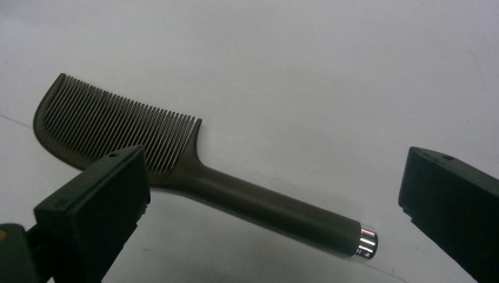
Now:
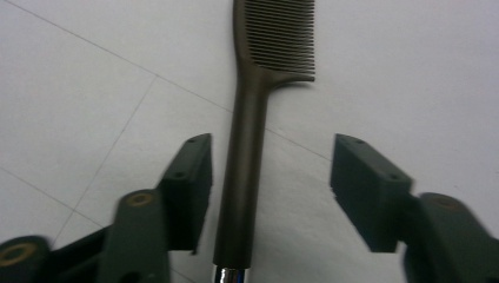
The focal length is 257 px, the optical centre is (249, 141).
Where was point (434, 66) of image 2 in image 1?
[385, 126]
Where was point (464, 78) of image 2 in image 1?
[413, 135]
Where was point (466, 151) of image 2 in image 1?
hidden
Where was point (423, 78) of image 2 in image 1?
[374, 139]
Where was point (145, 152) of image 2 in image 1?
hidden
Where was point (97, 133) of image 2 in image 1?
hidden
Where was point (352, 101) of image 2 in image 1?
[308, 171]
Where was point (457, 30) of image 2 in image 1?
[402, 87]
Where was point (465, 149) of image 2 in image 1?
hidden
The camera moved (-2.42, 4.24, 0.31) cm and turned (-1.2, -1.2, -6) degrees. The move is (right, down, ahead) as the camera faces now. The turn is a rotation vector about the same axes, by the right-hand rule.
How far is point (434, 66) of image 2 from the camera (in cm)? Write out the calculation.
Match in image 1: (385, 126)
Lens distortion: small
Corrected for the turn = (385, 126) rotated by (1.2, 1.2, 6) degrees = (393, 135)
Parallax in y = 135 - 66 = 69 px
Pixels from centre = 135 - 141 = -6 px
Depth = (focal length * move down - pixels from centre * move ahead) / parallax = (257 * 4.24 - (-6) * 0.31) / 69 = (1089.68 - (-1.86)) / 69 = 1091.54 / 69 = 15.8 cm
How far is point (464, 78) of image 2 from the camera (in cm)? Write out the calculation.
Match in image 1: (413, 135)
Lens distortion: small
Corrected for the turn = (413, 135) rotated by (1.2, 1.2, 6) degrees = (421, 147)
Parallax in y = 147 - 78 = 69 px
Pixels from centre = 147 - 141 = 6 px
Depth = (focal length * move down - pixels from centre * move ahead) / parallax = (257 * 4.24 - 6 * 0.31) / 69 = (1089.68 - 1.86) / 69 = 1087.82 / 69 = 15.8 cm
